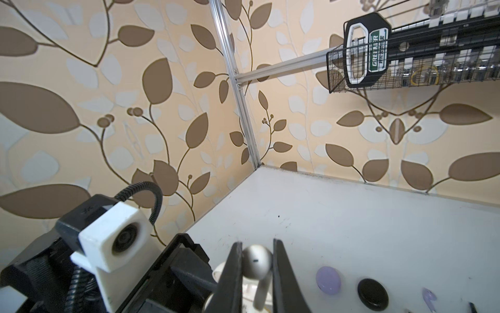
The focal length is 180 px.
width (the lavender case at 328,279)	4.9 cm
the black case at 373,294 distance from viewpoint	32.7 cm
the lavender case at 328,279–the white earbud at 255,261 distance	37.7 cm
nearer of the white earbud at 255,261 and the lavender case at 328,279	The white earbud
